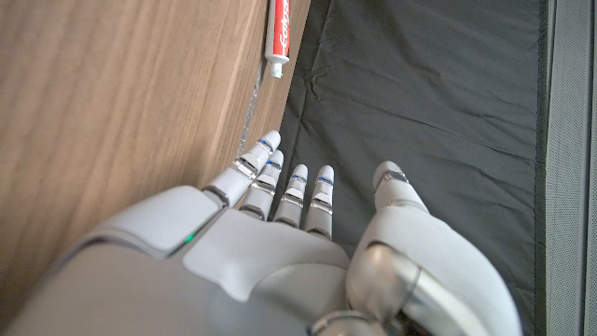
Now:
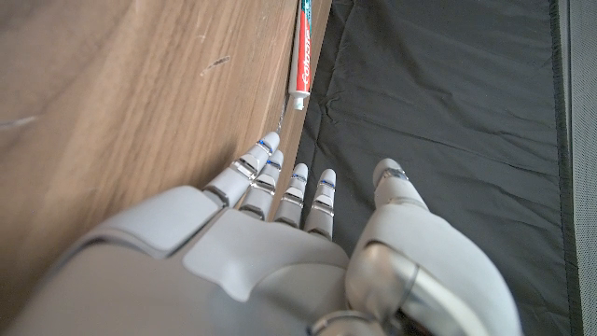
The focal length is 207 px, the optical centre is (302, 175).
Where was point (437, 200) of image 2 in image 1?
[420, 182]
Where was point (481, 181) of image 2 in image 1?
[463, 163]
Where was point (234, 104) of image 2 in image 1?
[185, 48]
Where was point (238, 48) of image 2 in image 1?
out of view
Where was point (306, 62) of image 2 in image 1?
[284, 21]
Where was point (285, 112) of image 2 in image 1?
[262, 80]
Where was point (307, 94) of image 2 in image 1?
[286, 60]
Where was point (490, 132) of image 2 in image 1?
[474, 114]
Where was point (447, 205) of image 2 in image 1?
[429, 187]
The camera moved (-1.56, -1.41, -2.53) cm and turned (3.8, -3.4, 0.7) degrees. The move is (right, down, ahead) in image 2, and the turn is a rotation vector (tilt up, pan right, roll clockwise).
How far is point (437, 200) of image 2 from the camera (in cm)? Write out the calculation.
Same point in image 1: (420, 182)
Lens distortion: small
With the camera's turn undone = (420, 182) rotated by (-3.8, 3.4, -0.7) degrees = (438, 195)
Shift in y = 195 - 200 = -5 px, too small to triangulate
Depth ~ 59.4 cm
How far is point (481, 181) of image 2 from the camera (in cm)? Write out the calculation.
Same point in image 1: (463, 163)
Lens distortion: small
With the camera's turn undone = (463, 163) rotated by (-3.8, 3.4, -0.7) degrees = (483, 174)
Shift in y = 174 - 181 = -7 px, too small to triangulate
Depth ~ 61.1 cm
